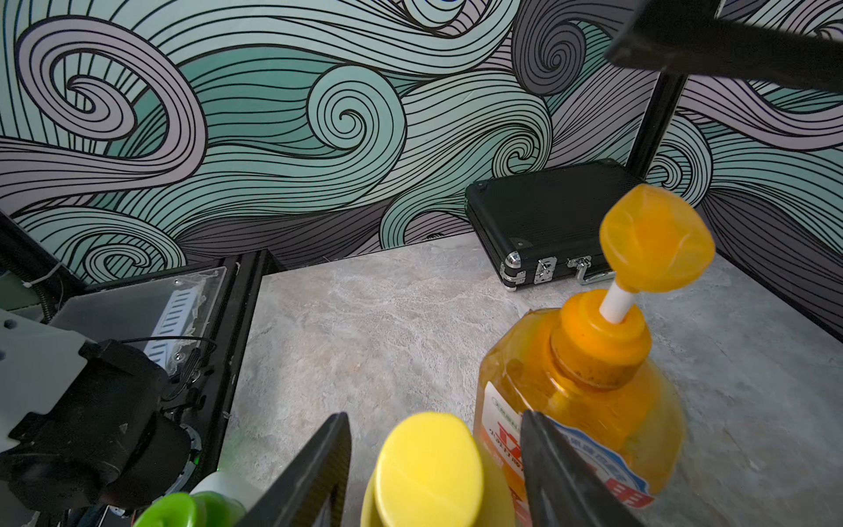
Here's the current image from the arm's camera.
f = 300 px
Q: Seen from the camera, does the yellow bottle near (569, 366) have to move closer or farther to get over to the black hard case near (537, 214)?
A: farther
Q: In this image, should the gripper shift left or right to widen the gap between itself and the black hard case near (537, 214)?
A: left
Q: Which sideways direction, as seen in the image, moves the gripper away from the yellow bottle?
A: left
